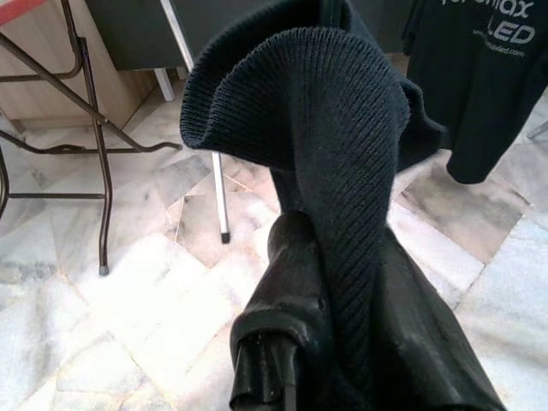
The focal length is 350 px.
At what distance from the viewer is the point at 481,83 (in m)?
0.810

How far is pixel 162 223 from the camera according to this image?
1.145m

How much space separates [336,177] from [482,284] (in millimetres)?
982

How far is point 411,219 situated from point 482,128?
313 millimetres

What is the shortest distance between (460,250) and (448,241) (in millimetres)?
40

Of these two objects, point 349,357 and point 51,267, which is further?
point 51,267

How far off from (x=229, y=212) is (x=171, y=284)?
29.9 centimetres

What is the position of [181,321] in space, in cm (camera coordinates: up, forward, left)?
(-30.9, 88.6, 23.9)

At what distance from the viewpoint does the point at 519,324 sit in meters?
0.795

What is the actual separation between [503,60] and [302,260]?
35.59 inches

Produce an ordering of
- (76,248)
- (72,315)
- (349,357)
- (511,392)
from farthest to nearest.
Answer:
(76,248), (72,315), (511,392), (349,357)

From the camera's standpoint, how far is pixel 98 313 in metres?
0.930

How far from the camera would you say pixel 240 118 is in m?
0.079

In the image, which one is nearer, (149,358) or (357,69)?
(357,69)

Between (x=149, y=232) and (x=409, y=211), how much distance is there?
0.829 metres

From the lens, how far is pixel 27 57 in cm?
71.1

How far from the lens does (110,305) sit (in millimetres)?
944

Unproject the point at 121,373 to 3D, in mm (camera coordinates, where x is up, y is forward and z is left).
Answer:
(-407, 811, 361)

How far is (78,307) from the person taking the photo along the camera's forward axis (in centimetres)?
95.0

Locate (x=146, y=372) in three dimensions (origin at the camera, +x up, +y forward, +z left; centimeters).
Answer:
(-40.1, 80.7, 29.9)

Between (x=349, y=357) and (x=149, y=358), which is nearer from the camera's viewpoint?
(x=349, y=357)

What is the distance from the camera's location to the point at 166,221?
3.772 feet

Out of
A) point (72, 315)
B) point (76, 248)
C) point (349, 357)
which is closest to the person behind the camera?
point (349, 357)
